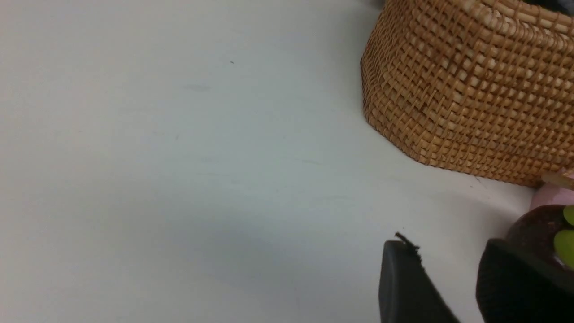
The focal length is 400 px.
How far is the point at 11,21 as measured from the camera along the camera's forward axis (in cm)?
30.9

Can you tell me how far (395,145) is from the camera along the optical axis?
1.062 ft

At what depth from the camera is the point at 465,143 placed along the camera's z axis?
300 mm

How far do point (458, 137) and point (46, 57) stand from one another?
30.2 centimetres

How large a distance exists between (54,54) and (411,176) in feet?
0.908

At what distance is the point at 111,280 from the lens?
0.636 feet

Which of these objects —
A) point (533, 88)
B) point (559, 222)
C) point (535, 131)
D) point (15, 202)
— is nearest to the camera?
point (15, 202)

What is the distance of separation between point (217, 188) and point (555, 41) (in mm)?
223

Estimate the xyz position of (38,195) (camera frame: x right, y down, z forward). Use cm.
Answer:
(-13.2, 1.5, 21.5)

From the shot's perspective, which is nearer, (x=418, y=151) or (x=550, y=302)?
(x=550, y=302)

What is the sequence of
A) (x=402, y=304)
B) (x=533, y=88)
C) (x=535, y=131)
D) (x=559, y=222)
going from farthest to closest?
1. (x=535, y=131)
2. (x=533, y=88)
3. (x=559, y=222)
4. (x=402, y=304)

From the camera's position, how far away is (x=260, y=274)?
215 millimetres

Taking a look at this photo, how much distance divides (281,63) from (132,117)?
0.148 metres

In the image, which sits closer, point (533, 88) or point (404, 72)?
point (533, 88)

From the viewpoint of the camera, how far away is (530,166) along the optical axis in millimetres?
314

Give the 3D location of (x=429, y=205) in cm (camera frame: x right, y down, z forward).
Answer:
(9.9, 2.8, 28.6)

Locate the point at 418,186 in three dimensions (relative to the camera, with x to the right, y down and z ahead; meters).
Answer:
(0.094, 0.014, 0.296)

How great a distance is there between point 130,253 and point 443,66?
22.5 cm

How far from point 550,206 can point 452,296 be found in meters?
0.083

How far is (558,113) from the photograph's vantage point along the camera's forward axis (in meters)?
0.278

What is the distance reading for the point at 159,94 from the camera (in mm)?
295

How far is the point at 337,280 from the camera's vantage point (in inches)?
8.84
